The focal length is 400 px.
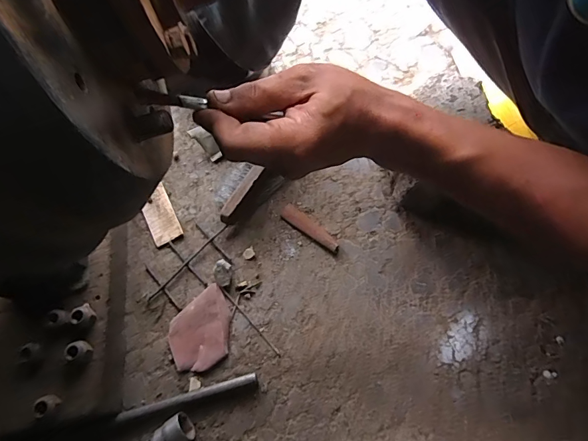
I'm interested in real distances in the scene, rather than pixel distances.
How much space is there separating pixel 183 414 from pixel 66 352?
0.511ft

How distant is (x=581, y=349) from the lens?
47.9 cm

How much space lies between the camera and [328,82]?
268mm

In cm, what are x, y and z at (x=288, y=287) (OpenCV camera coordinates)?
(-0.8, 9.6, 56.7)

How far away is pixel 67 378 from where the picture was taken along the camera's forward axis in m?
0.479

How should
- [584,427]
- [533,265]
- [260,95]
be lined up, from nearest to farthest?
[260,95], [584,427], [533,265]

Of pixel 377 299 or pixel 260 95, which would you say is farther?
pixel 377 299

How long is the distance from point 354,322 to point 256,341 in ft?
0.443

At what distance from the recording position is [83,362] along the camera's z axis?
485 mm

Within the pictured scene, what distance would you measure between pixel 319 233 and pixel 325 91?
1.134ft

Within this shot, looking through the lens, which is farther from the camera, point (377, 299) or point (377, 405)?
point (377, 299)

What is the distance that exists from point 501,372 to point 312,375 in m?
0.239

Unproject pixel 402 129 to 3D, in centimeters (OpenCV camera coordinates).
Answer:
(7.8, -6.4, 28.1)

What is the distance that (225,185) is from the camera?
617 millimetres

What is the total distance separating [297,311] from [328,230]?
4.97 inches

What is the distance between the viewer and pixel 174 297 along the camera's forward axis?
57.5cm

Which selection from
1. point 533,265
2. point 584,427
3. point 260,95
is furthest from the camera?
point 533,265

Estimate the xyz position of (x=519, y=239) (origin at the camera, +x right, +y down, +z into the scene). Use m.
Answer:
(0.316, 0.026, 0.545)

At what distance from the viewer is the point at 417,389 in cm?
49.7

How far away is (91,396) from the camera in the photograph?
474 mm

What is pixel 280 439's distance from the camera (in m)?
0.491

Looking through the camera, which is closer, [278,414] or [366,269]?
[278,414]

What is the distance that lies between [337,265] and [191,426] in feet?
0.911
